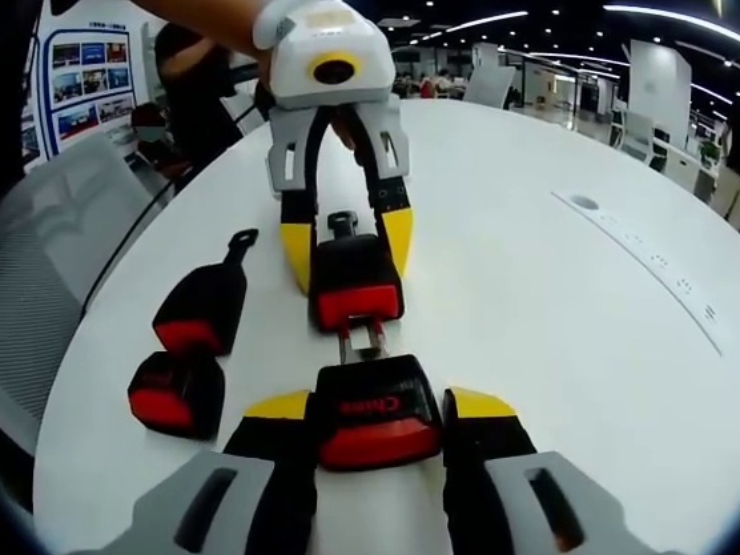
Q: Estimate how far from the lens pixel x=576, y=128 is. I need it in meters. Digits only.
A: 3.57
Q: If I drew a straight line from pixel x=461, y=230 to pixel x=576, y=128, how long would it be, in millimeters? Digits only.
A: 5659
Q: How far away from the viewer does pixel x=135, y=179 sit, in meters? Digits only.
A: 0.33
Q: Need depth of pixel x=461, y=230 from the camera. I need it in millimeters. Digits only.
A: 236
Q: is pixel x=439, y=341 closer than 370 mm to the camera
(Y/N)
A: Y
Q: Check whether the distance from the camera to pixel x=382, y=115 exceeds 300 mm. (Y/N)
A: N
